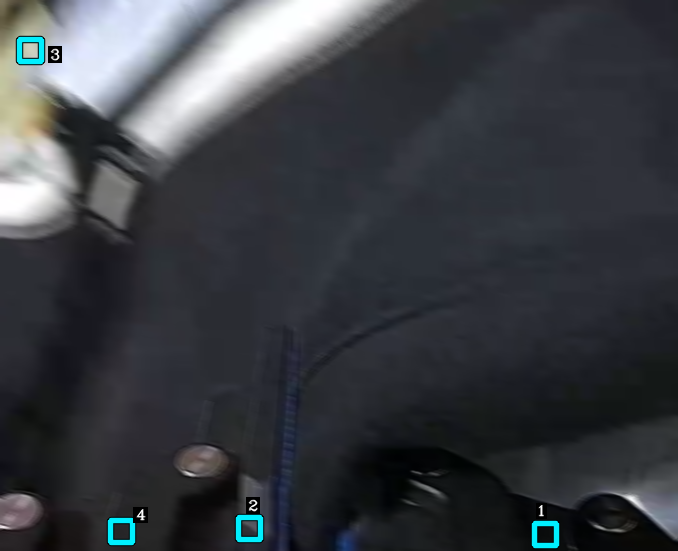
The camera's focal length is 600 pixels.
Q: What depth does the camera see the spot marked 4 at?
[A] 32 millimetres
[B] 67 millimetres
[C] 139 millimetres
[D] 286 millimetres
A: B
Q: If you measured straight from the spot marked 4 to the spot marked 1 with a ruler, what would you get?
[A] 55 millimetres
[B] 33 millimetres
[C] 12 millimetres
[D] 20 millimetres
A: A
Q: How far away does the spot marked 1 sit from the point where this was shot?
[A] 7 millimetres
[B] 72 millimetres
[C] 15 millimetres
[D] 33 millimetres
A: B
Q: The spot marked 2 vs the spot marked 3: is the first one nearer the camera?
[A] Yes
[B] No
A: A
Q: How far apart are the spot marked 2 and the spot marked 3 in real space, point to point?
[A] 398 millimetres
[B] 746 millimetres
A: B
